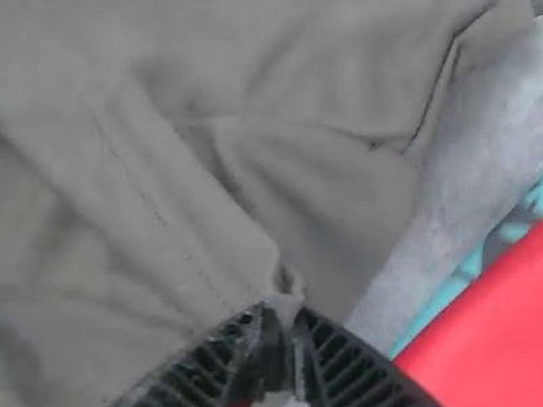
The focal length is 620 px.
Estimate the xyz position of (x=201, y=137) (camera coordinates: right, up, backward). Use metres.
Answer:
(-0.022, 0.021, -0.203)

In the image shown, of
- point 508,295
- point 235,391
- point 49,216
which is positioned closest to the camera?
point 235,391

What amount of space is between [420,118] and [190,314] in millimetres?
101

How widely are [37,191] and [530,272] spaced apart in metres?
0.161

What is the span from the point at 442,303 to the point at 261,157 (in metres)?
0.083

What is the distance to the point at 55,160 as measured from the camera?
0.201 meters

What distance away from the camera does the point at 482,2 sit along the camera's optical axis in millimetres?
194

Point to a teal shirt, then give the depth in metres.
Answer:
[531,216], 0.205 metres

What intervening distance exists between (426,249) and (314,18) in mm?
90

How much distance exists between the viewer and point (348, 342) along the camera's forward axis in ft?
0.384

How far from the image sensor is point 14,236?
0.215m

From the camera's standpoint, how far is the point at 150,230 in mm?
203

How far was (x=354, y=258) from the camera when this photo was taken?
8.31 inches

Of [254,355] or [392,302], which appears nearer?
[254,355]

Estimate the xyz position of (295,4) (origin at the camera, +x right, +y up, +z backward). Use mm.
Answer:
(8, 62, -198)

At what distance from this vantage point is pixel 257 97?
20.2 centimetres

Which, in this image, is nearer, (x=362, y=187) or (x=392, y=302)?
(x=362, y=187)

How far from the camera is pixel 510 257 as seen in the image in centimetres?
19.5
